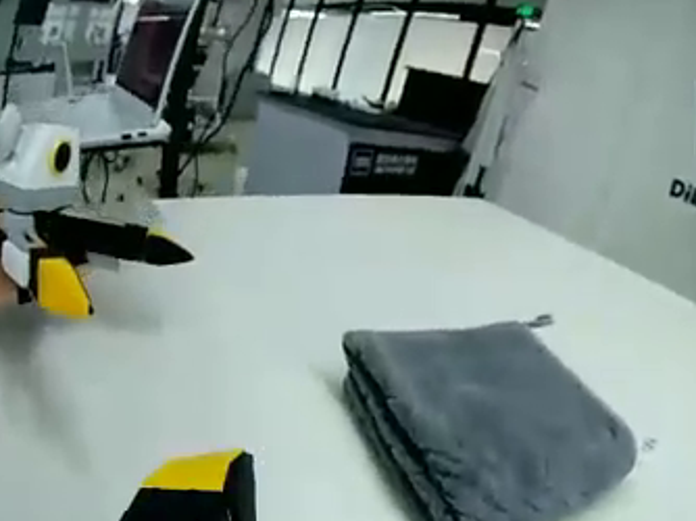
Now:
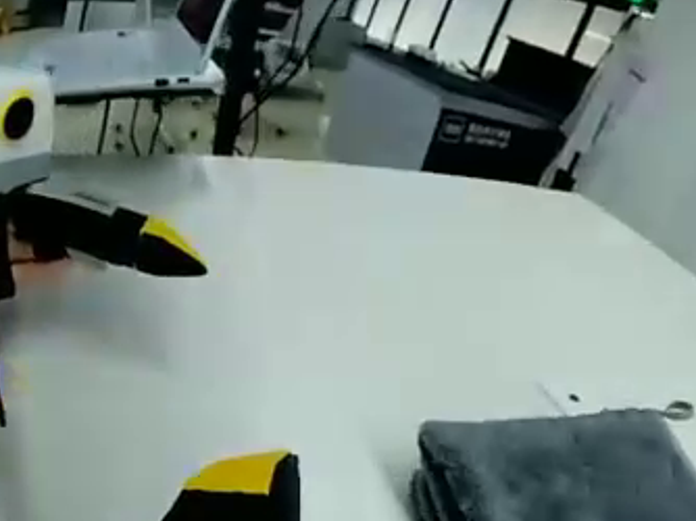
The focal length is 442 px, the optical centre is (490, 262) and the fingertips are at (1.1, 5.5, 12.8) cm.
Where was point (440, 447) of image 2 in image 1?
[357, 343]
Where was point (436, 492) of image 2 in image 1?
[357, 373]
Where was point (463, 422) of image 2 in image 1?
[375, 331]
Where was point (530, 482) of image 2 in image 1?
[421, 358]
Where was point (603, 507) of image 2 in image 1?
[478, 374]
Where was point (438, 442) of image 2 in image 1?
[355, 342]
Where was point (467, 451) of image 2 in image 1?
[375, 341]
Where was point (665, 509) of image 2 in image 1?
[532, 378]
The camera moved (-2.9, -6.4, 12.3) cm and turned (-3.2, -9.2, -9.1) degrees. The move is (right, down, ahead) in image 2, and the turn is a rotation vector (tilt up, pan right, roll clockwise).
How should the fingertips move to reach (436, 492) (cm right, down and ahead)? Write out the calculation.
In image 1: (357, 373)
Lens distortion: too large to triangulate
Estimated depth ≈ 19.9 cm
Right of the camera ≈ -2.7 cm
Down from the camera ≈ 11.5 cm
From the fingertips = (right, down, depth) − fingertips = (-2.7, 11.5, 19.9) − (1.1, 5.5, 12.8) = (-3.8, 6.0, 7.1) cm
Between the fingers? no
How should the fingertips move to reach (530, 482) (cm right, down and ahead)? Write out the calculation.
In image 1: (421, 358)
Lens distortion: too large to triangulate
Estimated depth ≈ 20.4 cm
Right of the camera ≈ 2.0 cm
Down from the camera ≈ 11.2 cm
From the fingertips = (right, down, depth) − fingertips = (2.0, 11.2, 20.4) − (1.1, 5.5, 12.8) = (0.9, 5.7, 7.6) cm
Between the fingers? no
